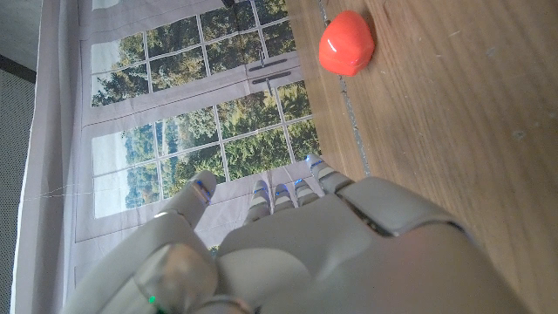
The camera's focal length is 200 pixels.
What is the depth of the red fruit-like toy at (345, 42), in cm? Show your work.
Actual size ≈ 5.7 cm
Opposite edges: (323, 34), (372, 53)
Size in pixels = sqrt((372 - 323)^2 + (53 - 34)^2) = 53 px
Depth = focal length * actual size / size in pixels = 200 * 5.7 / 53 = 21.5 cm
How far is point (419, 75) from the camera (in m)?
0.162
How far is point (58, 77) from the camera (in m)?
0.649
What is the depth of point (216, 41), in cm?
65.5
